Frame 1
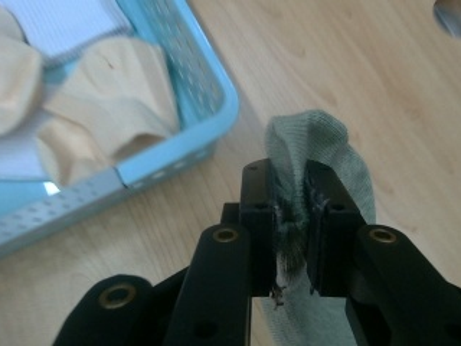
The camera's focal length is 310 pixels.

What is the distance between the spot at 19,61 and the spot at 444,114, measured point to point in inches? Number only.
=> 12.9
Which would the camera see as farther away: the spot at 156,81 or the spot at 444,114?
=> spot at 444,114
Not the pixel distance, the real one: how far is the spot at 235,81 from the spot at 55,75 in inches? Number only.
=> 5.2
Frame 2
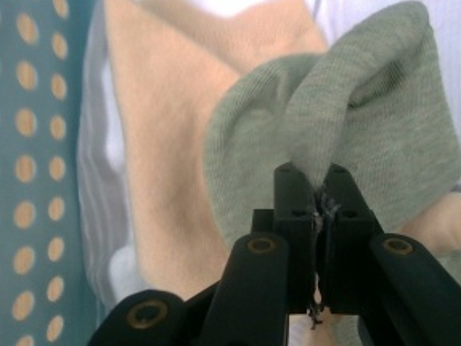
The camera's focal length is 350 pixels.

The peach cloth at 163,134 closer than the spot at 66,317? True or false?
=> True
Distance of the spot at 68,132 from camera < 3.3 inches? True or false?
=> False
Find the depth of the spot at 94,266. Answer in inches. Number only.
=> 6.0
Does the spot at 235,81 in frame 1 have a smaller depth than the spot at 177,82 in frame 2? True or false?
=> False
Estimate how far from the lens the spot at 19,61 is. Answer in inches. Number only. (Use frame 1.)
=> 8.6
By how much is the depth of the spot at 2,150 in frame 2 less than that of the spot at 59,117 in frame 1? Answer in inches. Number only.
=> 4.1
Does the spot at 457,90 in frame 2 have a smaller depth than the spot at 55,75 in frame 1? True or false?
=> True
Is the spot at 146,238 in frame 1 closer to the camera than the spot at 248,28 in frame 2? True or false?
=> False
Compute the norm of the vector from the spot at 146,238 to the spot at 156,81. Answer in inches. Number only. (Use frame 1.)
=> 4.3
